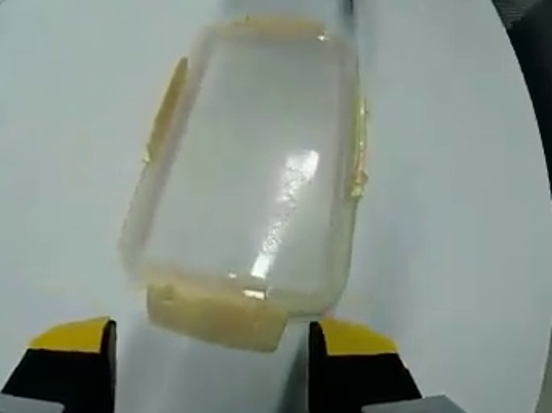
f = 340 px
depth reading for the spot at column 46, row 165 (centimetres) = 18
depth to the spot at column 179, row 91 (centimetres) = 20
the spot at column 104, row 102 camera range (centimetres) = 20
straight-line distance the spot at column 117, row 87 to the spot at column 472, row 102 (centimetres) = 25
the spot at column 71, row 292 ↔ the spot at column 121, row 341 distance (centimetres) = 4
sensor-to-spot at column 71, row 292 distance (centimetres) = 15
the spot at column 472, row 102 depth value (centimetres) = 21
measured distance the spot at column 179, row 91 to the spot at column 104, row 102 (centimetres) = 5
